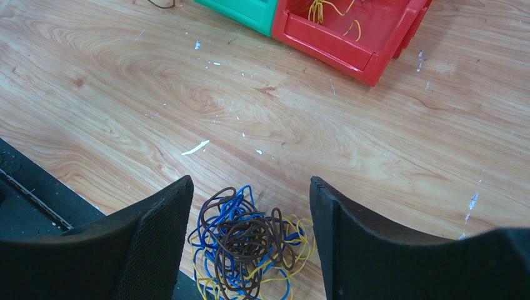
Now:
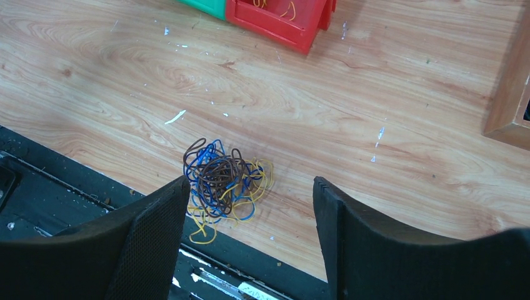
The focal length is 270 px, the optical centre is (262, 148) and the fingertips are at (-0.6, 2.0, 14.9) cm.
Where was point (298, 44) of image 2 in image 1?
[364, 72]
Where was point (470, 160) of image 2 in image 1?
out of view
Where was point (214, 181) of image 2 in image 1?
[239, 251]
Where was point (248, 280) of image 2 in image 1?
out of view
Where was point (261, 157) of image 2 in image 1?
[302, 215]
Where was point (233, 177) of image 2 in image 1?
[266, 248]
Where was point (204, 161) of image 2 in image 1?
[228, 218]
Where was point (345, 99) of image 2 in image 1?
[421, 148]
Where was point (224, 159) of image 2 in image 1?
[256, 219]
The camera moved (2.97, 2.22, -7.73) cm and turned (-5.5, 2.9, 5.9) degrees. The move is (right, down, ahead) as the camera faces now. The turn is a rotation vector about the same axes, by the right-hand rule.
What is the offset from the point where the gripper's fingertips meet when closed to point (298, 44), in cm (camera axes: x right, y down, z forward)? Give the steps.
In image 1: (364, 72)
Lens distortion: small
Without the rotation = (364, 72) rotated by (5.5, -2.9, -5.9) degrees = (342, 35)
Disparity in x = 342 - 298 = 44 px
Pixels from centre = 342 - 262 = 80 px
Depth = (focal length * move right - pixels from centre * move ahead) / disparity = (270 * 2.97 - 80 * (-7.73)) / 44 = (801.9 - (-618.4)) / 44 = 1420.3 / 44 = 32.3 cm
Right of the camera = (x - centre x) * depth / focal length = (298 - 262) * 32.3 / 270 = 4.3 cm
Down from the camera = (y - centre y) * depth / focal length = (44 - 148) * 32.3 / 270 = -12.4 cm
From the fingertips = (right, down, depth) - fingertips = (4.3, -12.4, 32.3) - (-0.6, 2.0, 14.9) = (4.9, -14.4, 17.4) cm
Would closing now pinch that exact spot? no
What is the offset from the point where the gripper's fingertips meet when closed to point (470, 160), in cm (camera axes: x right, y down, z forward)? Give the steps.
In image 1: out of view, so can't triangulate
Depth: about 28.8 cm
Right of the camera: about 22.6 cm
Down from the camera: about 1.3 cm
From the fingertips = (right, down, depth) - fingertips = (22.6, 1.3, 28.8) - (-0.6, 2.0, 14.9) = (23.2, -0.7, 13.9) cm
Would closing now pinch that exact spot? no
